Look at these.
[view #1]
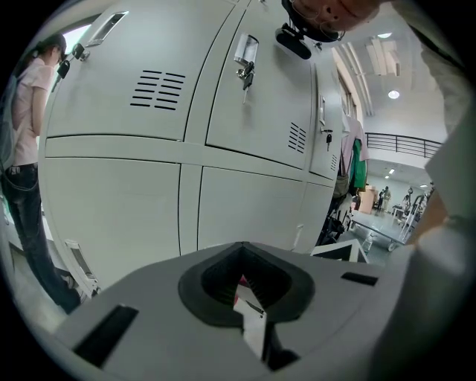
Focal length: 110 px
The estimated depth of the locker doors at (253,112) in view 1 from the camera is 0.174 m.
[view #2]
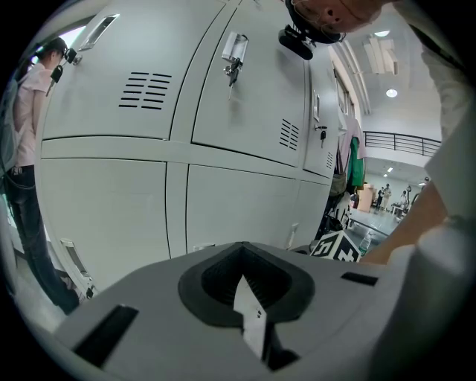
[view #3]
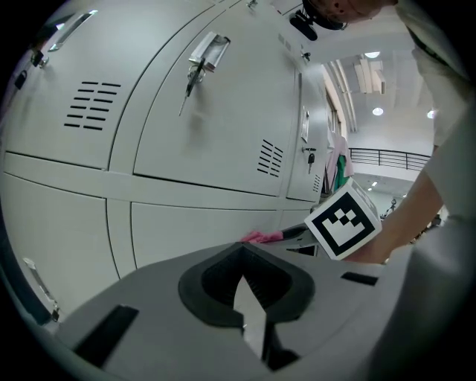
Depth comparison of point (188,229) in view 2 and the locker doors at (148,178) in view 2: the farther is point (188,229) in view 2.
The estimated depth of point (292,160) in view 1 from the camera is 0.250 m.
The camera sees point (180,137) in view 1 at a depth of 0.135 m.
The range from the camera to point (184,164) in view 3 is 0.129 m.
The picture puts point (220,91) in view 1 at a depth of 0.141 m.
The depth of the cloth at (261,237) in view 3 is 0.203 m.
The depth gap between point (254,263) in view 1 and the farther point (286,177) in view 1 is 0.168 m.
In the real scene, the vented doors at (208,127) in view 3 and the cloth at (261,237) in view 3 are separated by 0.205 m, point to point.
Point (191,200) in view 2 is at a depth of 0.169 m.
